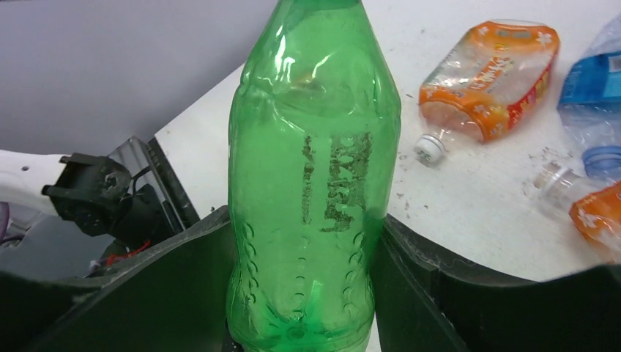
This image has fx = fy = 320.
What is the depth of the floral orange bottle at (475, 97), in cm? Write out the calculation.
True span: about 19.9 cm
Opposite edges: (421, 160), (541, 24)
Span in pixels = sqrt((541 - 421)^2 + (160 - 24)^2) = 181 px
Distance = focal length * true span / span in pixels = 320 * 19.9 / 181 = 35.2 cm
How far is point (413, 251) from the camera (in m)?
0.09
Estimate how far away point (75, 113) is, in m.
0.61
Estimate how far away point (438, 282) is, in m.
0.07
